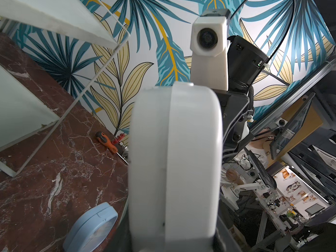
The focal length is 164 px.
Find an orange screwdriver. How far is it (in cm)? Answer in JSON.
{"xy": [106, 142], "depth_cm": 62.7}
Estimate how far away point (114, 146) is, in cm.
64.5
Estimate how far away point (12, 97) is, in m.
0.260
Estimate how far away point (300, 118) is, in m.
0.673
